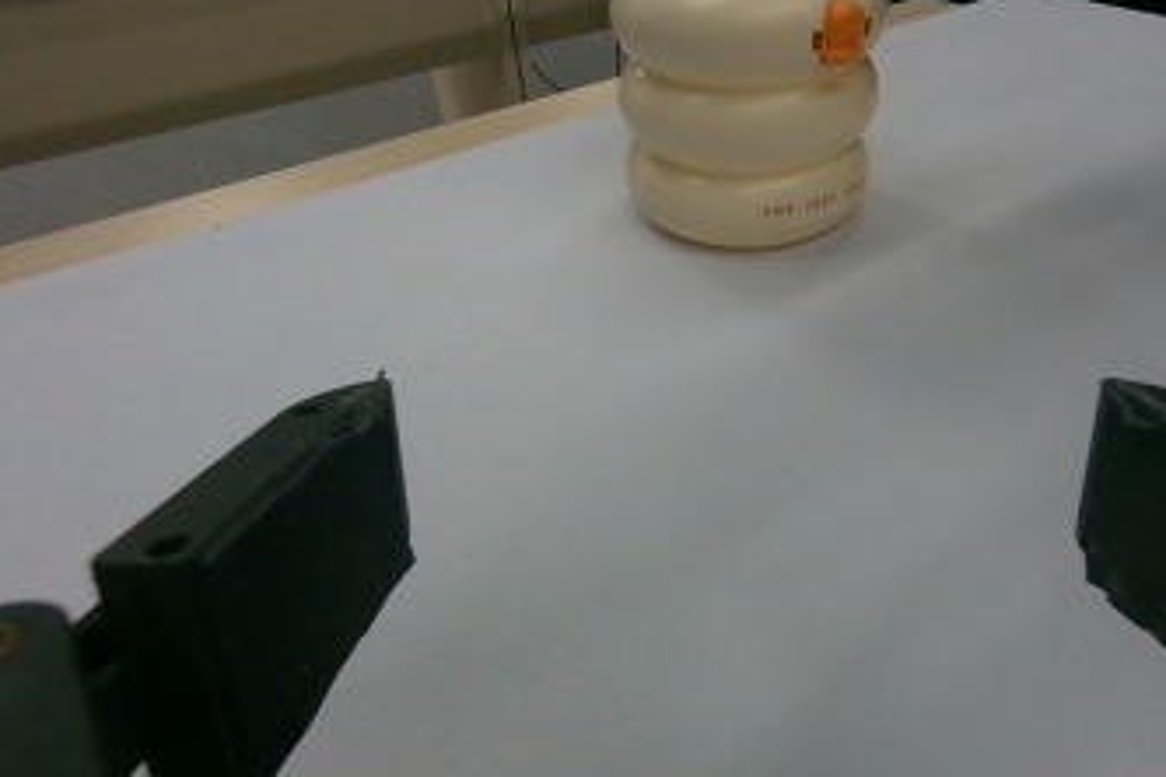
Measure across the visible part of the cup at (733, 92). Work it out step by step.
True size: about 9.9 cm
Opposite edges: (618, 92), (877, 92)
Size in pixels = 877 - 618 = 259 px
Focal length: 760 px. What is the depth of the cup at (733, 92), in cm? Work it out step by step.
Depth = focal length * true size / size in pixels = 760 * 9.9 / 259 = 29.1 cm
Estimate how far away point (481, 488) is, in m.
0.218
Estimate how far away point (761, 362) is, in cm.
26.0
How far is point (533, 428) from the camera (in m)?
0.237
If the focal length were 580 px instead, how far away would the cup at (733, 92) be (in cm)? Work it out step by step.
Depth = focal length * true size / size in pixels = 580 * 9.9 / 259 = 22.2 cm
